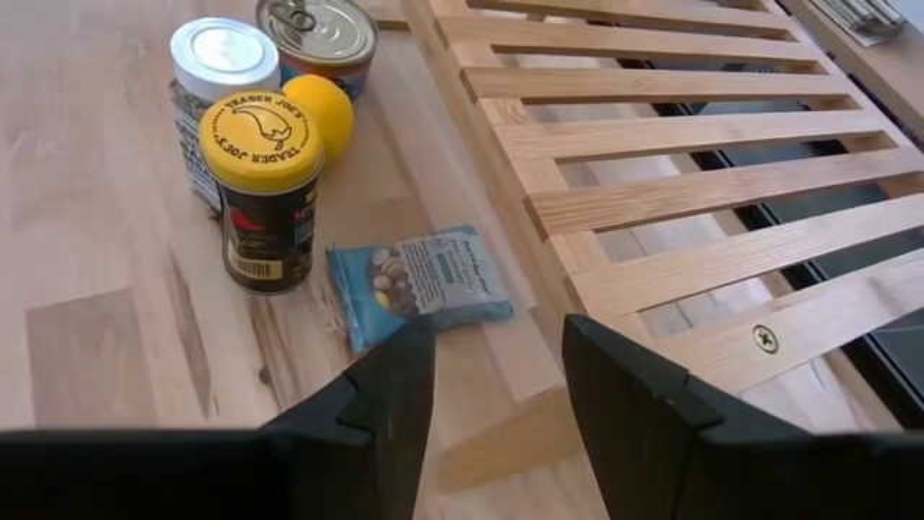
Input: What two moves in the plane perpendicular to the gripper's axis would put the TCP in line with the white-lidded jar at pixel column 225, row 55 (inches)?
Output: 4.6 in left / 2.7 in up.
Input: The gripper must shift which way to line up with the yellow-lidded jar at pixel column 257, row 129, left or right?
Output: Left.
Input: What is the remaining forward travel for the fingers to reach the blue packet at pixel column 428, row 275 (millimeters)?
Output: 166 mm.
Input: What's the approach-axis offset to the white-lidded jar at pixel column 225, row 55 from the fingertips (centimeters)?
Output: 13.3 cm.
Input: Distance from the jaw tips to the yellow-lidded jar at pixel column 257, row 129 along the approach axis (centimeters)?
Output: 10.4 cm.
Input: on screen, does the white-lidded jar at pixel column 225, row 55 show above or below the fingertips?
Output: Above.
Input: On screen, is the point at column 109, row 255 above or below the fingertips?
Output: Above.
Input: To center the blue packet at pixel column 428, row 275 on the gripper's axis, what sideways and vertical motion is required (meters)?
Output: 0.030 m left / 0.052 m down.
